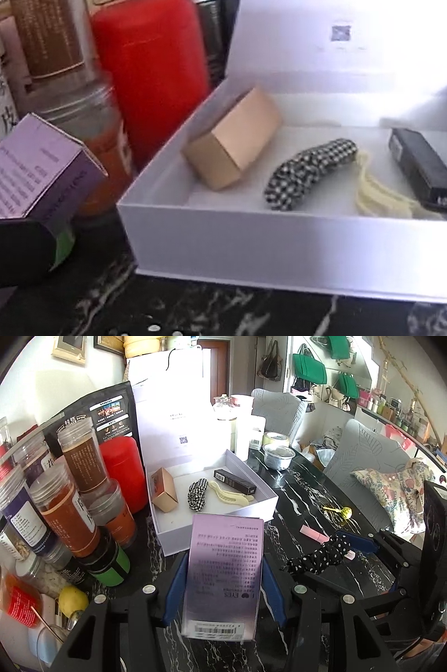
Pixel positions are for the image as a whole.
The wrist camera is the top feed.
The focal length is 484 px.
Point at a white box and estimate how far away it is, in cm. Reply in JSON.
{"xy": [303, 263], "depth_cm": 28.5}
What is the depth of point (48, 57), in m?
0.307
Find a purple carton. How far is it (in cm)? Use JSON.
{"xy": [14, 187], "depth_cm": 12.9}
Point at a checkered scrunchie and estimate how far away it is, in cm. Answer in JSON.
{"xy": [308, 171], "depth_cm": 35.7}
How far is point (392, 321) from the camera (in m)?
0.273
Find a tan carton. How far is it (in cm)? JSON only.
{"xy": [234, 144], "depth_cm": 37.3}
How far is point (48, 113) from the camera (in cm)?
31.2
